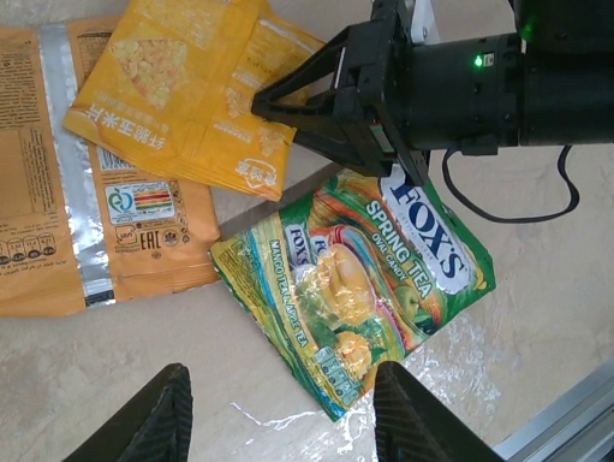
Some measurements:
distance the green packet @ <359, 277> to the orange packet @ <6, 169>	213 mm
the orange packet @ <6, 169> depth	241 mm
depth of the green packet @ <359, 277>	300 mm
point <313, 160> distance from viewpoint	332 mm
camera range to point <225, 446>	291 mm
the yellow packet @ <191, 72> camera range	278 mm
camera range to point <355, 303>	298 mm
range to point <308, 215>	298 mm
